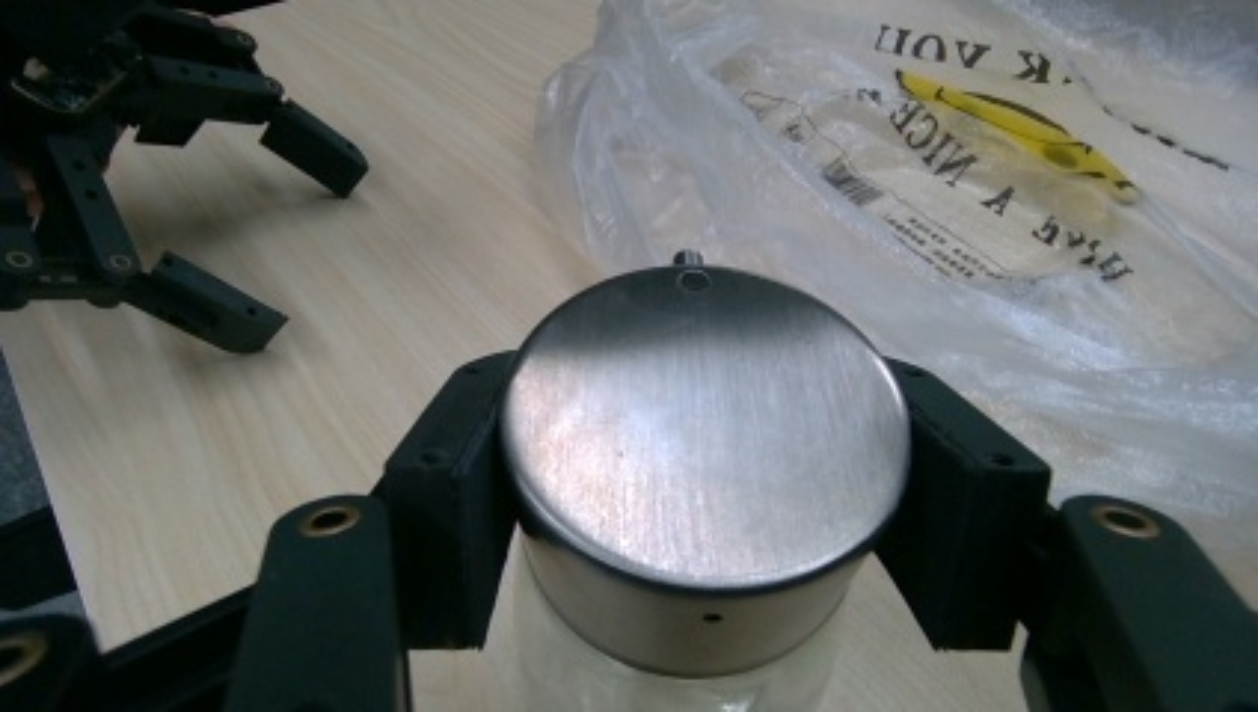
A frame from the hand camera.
**In this image, is the brushed silver metal cap seen at (704,419) narrower than 20 mm? (yes/no)**
No

**How far into the scene is the brushed silver metal cap seen at (704,419), counting from the camera?**
74 mm

